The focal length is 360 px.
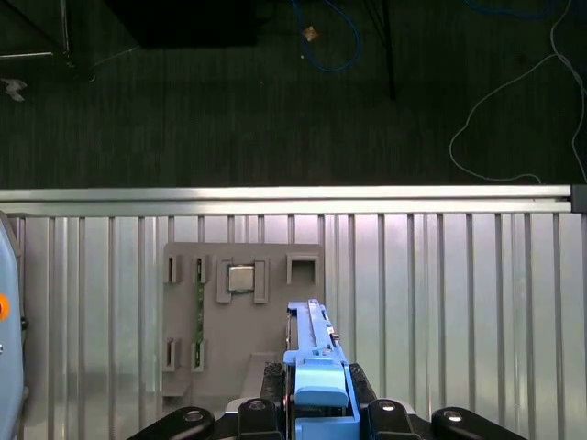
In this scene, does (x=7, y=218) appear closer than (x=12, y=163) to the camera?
Yes

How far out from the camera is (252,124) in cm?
131.4

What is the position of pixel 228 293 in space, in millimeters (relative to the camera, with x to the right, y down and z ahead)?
(-82, 89, 460)

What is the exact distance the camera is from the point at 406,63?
1.336 metres

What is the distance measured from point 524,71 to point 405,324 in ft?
4.366

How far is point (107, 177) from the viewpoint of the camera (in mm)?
1296

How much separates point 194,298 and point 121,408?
17.7cm

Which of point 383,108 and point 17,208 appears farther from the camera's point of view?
point 383,108

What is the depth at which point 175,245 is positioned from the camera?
46.9cm

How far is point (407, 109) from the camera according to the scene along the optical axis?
1328 millimetres

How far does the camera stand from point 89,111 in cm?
130.3

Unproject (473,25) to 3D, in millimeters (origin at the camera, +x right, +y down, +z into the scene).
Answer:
(678, -749, 1351)

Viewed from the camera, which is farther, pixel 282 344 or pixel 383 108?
pixel 383 108

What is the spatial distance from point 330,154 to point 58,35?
42.74 inches

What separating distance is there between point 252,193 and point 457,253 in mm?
284

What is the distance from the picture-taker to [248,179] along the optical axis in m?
1.306

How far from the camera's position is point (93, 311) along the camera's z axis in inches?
18.63

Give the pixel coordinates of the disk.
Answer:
[312,352]
